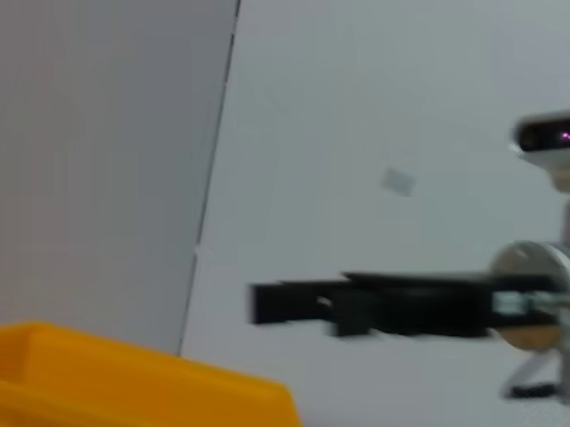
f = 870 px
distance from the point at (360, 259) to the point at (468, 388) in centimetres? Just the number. 16.4
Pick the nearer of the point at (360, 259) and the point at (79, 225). point at (79, 225)
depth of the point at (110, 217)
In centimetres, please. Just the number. 76.2
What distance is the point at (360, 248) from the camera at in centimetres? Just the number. 88.1
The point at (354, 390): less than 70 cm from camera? No.
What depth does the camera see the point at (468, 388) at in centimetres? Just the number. 84.0
